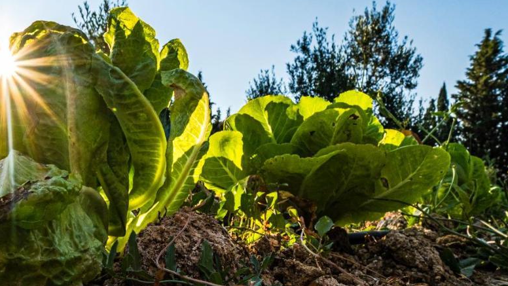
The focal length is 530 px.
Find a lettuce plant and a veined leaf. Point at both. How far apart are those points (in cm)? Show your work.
Lettuce plant: at (43, 162), depth ≈ 45.7 cm
Veined leaf: at (181, 144), depth ≈ 54.2 cm
Gap in the image plane ≈ 11.9 cm
Depth gap = 54.2 − 45.7 = 8.5 cm
Straight-line distance = √(gap in the image plane² + depth gap²) = √(11.9² + 8.5²) = 14.6 cm
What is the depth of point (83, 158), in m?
0.451
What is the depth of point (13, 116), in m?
0.462
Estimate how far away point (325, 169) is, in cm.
62.1
